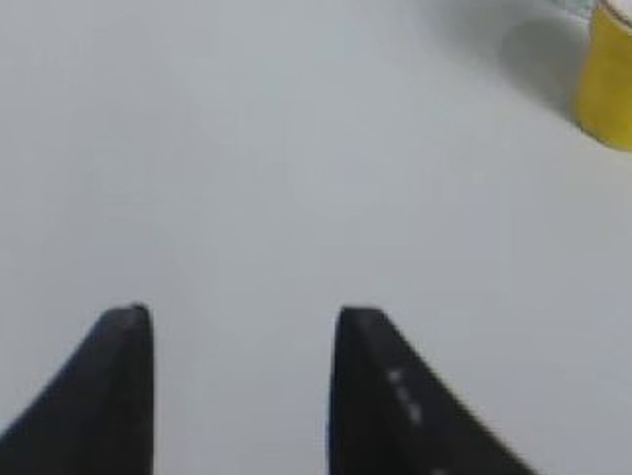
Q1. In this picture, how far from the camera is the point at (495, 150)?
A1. 475 mm.

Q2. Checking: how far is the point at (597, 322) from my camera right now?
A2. 420 mm.

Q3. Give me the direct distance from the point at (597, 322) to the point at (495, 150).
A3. 97 mm.

